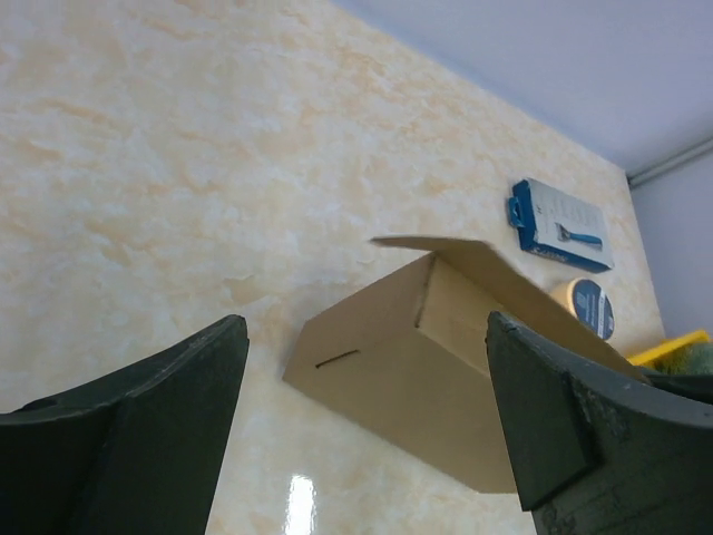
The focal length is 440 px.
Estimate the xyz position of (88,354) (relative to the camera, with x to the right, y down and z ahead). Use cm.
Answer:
(-21.3, 6.7, 33.5)

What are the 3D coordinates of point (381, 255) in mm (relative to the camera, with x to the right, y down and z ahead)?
(23, -15, 517)

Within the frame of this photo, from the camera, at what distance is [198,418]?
0.351ft

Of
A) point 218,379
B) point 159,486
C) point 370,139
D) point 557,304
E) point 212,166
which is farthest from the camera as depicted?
point 370,139

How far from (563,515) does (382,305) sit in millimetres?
218

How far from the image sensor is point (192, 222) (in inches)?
16.26

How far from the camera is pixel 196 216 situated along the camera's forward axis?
417 mm

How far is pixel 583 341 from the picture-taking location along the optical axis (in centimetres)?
28.0

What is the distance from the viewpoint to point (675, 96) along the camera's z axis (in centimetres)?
77.7

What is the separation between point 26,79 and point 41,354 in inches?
9.64

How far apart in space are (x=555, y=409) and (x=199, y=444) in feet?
0.278

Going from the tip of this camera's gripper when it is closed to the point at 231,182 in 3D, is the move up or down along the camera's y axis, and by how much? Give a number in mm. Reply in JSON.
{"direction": "up", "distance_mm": 108}

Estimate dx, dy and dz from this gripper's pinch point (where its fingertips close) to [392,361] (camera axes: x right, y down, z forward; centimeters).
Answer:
(2.0, 4.4, 14.5)

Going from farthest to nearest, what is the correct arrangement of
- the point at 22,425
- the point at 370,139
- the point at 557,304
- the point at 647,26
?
1. the point at 647,26
2. the point at 370,139
3. the point at 557,304
4. the point at 22,425

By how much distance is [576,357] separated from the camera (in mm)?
100

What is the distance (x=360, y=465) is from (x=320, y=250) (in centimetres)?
22.2

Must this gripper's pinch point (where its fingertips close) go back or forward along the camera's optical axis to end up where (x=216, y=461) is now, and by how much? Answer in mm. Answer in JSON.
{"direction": "back", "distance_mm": 30}

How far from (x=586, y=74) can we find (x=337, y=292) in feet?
2.010

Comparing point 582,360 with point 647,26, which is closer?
point 582,360

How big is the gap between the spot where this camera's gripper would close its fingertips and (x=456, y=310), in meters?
0.137

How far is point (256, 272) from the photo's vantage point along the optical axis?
429 millimetres

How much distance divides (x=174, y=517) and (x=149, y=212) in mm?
354

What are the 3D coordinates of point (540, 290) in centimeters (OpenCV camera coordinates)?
(10.6, 1.3, 25.7)

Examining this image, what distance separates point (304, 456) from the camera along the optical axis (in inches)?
15.47

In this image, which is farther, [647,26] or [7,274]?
[647,26]

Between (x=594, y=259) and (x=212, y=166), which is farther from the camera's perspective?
(x=594, y=259)

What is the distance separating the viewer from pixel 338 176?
523 mm
